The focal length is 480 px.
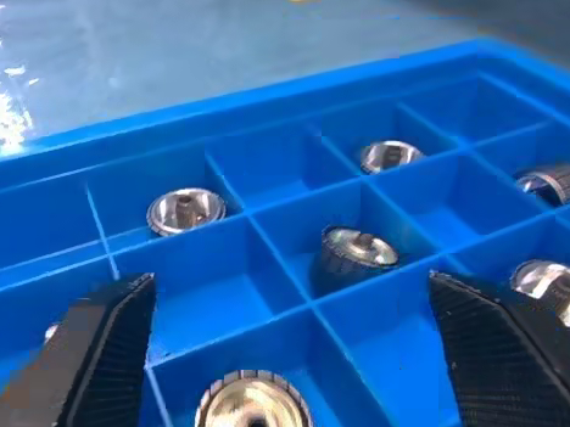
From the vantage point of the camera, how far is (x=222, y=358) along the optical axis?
169mm

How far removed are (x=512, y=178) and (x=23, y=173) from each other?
22.2 centimetres

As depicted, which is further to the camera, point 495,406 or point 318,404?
point 318,404

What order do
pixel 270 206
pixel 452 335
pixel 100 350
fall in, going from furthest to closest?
pixel 270 206, pixel 452 335, pixel 100 350

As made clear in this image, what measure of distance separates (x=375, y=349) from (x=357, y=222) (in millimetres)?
60

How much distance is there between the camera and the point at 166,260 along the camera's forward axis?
0.19 metres

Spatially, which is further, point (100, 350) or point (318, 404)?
point (318, 404)

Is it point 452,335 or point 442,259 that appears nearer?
point 452,335

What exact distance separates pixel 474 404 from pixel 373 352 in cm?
11.5

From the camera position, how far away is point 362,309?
191 millimetres

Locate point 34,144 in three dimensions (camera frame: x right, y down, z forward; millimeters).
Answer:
(-102, -28, 188)

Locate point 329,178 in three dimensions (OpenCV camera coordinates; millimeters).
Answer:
(22, -17, 242)

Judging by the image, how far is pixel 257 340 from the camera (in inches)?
6.80

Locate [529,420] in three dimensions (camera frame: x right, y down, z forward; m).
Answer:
(0.036, 0.030, 0.072)

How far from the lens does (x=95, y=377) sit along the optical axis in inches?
2.51

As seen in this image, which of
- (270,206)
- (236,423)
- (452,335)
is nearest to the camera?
(452,335)

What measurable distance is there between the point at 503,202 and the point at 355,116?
0.266 feet

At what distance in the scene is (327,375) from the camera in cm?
17.7

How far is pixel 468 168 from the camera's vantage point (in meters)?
0.24

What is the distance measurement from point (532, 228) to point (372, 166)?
0.08 meters

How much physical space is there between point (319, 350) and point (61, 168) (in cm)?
12.8

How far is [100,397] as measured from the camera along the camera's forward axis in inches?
2.59

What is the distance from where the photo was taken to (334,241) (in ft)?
0.69
